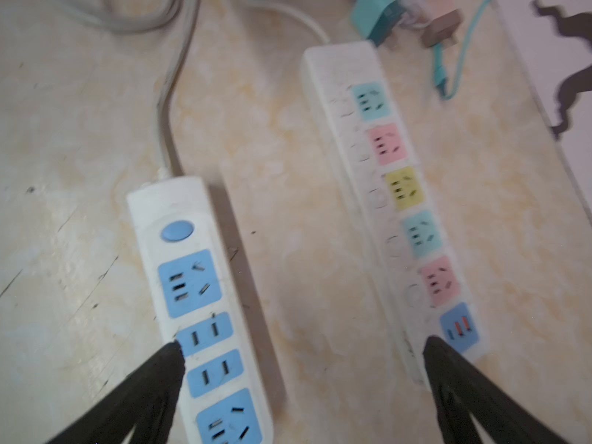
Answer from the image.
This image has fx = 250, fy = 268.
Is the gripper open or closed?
It's open

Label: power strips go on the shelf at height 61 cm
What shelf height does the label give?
The label gives a shelf height of 61 cm.

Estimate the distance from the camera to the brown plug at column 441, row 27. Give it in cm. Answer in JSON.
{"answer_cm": 27.7}

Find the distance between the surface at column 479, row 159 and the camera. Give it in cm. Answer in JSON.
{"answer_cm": 29.7}

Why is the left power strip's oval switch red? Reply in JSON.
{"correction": "The oval switch on the left power strip is blue, not red."}

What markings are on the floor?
Scattered dark specks and streaks

